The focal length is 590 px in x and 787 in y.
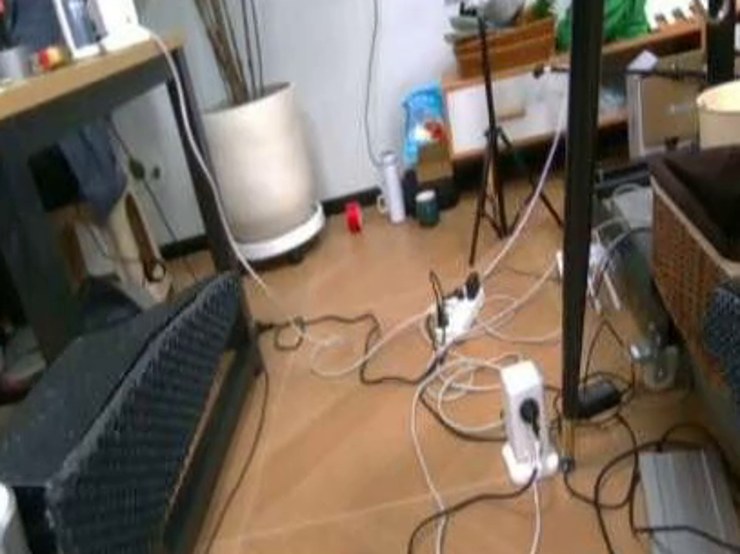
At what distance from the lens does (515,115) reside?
2.208 meters

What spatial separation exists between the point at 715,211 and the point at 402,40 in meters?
1.539

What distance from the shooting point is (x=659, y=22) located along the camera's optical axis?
7.000 feet

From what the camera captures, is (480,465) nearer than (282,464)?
Yes

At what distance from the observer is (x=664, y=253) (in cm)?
118.9

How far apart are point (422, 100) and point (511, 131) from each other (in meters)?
0.391

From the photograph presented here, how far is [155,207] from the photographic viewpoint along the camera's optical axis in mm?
2774

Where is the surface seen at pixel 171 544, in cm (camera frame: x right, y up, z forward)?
(-37.7, -38.7, 117.1)

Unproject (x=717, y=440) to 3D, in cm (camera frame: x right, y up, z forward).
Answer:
(66.1, -23.3, 105.5)

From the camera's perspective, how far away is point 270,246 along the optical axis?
2289 mm

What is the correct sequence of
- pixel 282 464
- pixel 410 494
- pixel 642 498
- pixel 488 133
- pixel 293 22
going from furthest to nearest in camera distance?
pixel 293 22
pixel 488 133
pixel 282 464
pixel 410 494
pixel 642 498

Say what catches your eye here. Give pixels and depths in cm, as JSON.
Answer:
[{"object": "power strip", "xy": [526, 396], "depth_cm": 109.2}]

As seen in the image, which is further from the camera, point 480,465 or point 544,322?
point 544,322

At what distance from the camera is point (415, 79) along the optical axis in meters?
2.518

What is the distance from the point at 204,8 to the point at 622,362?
172.4 centimetres

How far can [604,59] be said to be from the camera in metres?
2.134

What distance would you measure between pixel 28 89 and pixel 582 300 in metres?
0.898

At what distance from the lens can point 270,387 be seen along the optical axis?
1.677 metres
